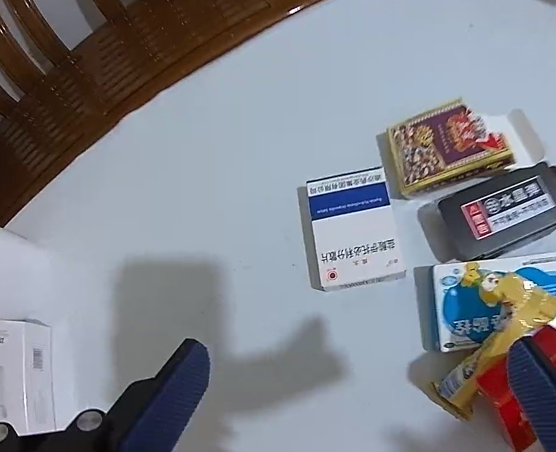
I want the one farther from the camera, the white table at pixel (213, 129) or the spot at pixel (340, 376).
The white table at pixel (213, 129).
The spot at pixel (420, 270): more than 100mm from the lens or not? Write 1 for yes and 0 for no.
1
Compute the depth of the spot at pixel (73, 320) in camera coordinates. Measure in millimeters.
344mm.
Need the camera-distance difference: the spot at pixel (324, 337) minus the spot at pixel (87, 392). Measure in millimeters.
-46mm.
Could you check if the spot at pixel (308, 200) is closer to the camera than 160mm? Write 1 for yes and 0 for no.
0
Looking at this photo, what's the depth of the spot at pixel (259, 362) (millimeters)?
277mm.
